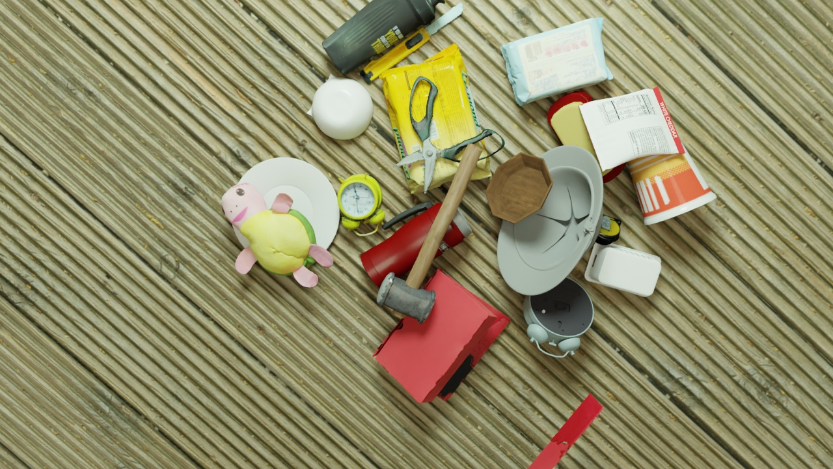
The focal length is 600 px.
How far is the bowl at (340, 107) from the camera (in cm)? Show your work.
Edge pixels: (315, 92), (367, 127)
True size across the view ~ 11.6 cm
Size in pixels = sqrt((367 - 315)**2 + (127 - 92)**2) = 63 px
Depth = focal length * true size / size in pixels = 600 * 11.6 / 63 = 110.5 cm
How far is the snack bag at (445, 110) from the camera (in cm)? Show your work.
Edge pixels: (419, 63), (451, 180)
True size across the view ~ 22.0 cm
Size in pixels = sqrt((451 - 419)**2 + (180 - 63)**2) = 121 px
Depth = focal length * true size / size in pixels = 600 * 22.0 / 121 = 109.1 cm
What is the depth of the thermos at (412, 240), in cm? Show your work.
Edge pixels: (367, 274), (461, 214)
True size across the view ~ 20.7 cm
Size in pixels = sqrt((461 - 367)**2 + (274 - 214)**2) = 112 px
Depth = focal length * true size / size in pixels = 600 * 20.7 / 112 = 110.9 cm
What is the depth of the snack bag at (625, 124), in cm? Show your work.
Edge pixels: (589, 137), (671, 119)
True size across the view ~ 14.1 cm
Size in pixels = sqrt((671 - 589)**2 + (137 - 119)**2) = 84 px
Depth = focal length * true size / size in pixels = 600 * 14.1 / 84 = 100.7 cm
